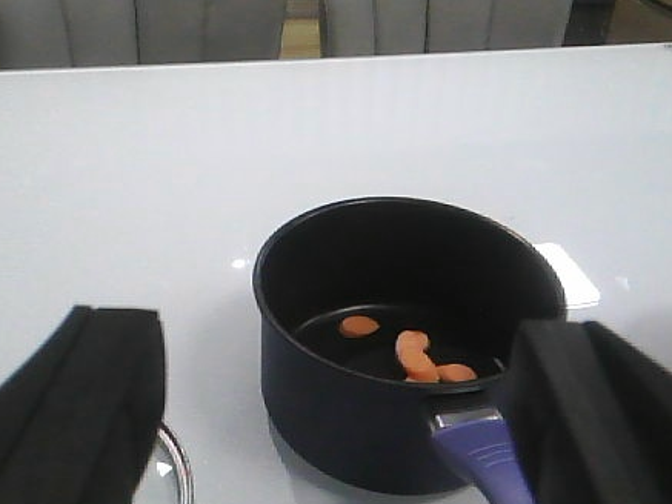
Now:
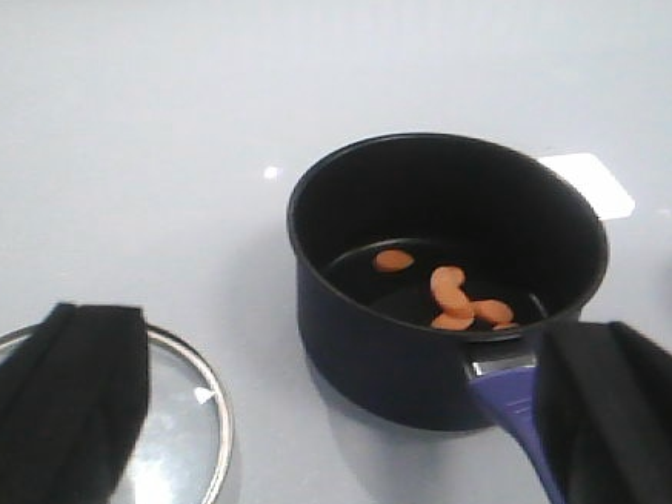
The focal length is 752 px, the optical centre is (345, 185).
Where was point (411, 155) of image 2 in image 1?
[376, 220]
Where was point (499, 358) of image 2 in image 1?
[461, 411]
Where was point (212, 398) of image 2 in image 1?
[173, 470]
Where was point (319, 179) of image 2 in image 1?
[287, 239]
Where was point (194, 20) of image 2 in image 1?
[167, 97]
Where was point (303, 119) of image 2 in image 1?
[272, 190]
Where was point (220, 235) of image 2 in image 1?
[186, 302]
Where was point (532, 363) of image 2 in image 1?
[495, 414]
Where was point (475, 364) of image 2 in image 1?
[438, 417]
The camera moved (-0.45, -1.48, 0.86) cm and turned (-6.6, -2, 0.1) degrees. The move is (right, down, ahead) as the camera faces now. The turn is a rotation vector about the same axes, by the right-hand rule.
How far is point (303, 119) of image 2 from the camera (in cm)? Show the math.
In image 1: (272, 190)
Lens distortion: small
With the camera's turn undone = (272, 190) rotated by (6.6, 2, -0.1) degrees = (298, 103)
Parallax in y = 103 - 119 = -16 px
Pixels from centre = 103 - 185 = -82 px
Depth = (focal length * move down - pixels from centre * move ahead) / parallax = (752 * (-1.48) - (-82) * 0.86) / (-16) = (-1112.96 - (-70.52)) / (-16) = -1042.44 / (-16) = 65.2 cm
